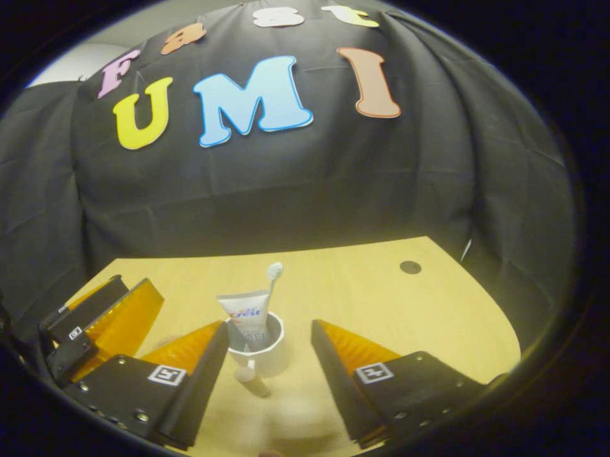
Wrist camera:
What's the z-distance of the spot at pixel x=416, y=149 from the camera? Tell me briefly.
534 millimeters, roughly.
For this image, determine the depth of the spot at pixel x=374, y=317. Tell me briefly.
Estimated at 291 millimeters.
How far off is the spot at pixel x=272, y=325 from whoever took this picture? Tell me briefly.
Maybe 217 millimeters.
